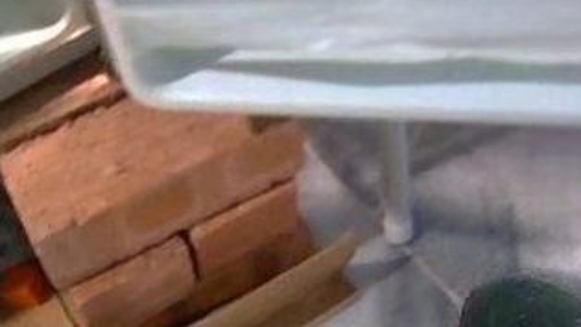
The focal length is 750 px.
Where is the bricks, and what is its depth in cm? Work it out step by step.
Position in the image: (142, 194)
Opposite edges: (122, 101), (183, 229)
Span in the image = √((183 - 122)² + (229 - 101)²) = 142 px
True span ≈ 10.6 cm
Depth = focal length × true span / span in the image = 750 × 10.6 / 142 = 56.0 cm
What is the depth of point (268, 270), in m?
0.651
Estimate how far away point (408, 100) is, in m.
0.384
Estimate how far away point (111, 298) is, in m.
0.586
